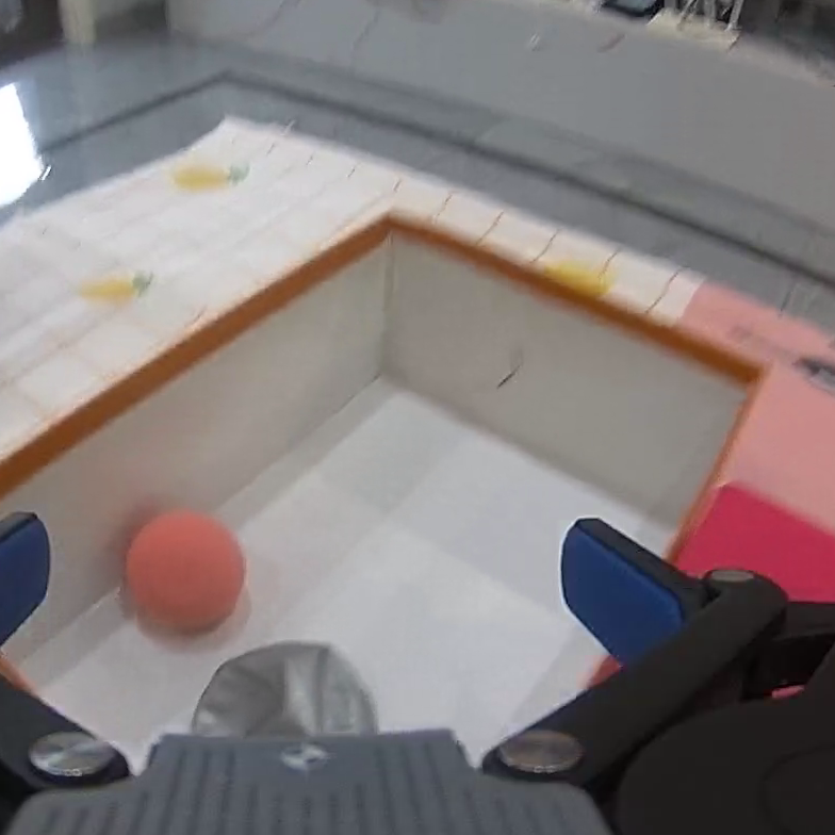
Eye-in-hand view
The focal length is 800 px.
Operator: Would the salmon-pink soft ball go between two walls 10 cm apart? Write 1 for yes and 0 for no.
Robot: 1
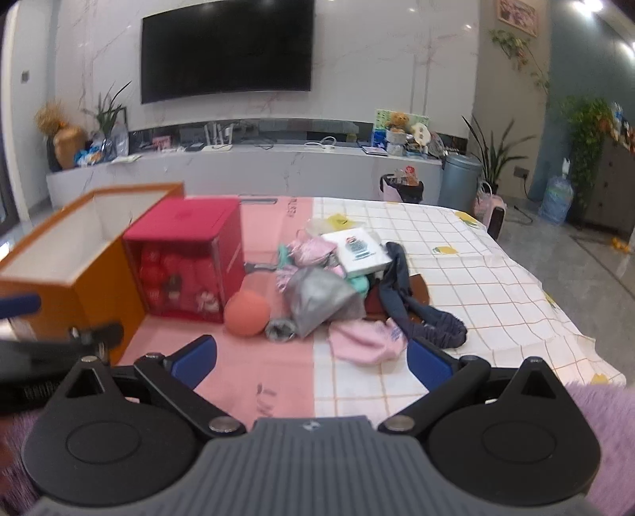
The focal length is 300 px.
Operator: Would the grey cloth at pixel (318, 296) go between two walls 10 cm apart? Write 1 for yes and 0 for no.
Robot: 1
